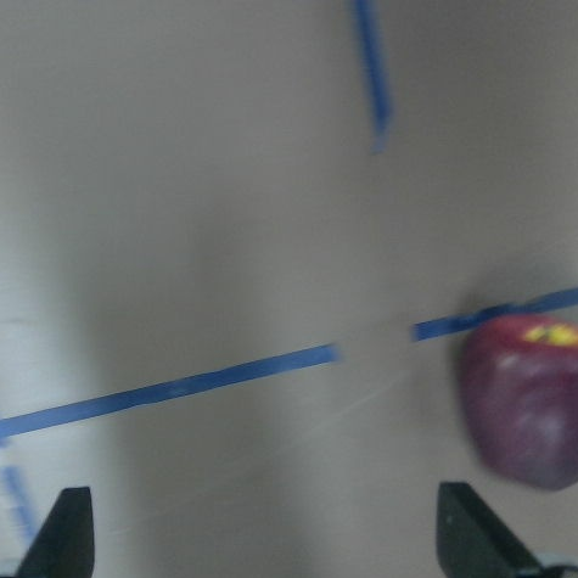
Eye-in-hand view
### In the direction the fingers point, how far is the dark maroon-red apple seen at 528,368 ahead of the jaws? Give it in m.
0.120 metres

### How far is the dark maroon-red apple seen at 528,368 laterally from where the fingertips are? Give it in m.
0.140 metres right

